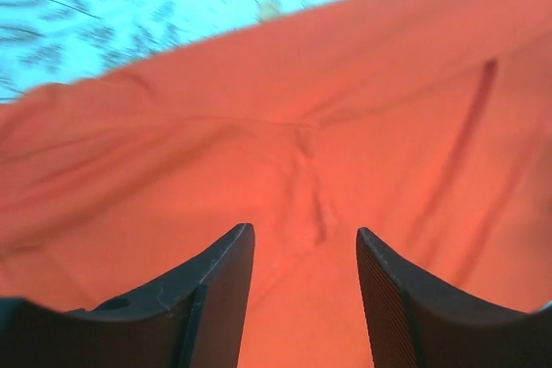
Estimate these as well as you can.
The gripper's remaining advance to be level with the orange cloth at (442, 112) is 17.0 centimeters.
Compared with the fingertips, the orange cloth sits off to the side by 11.4 centimeters to the right.
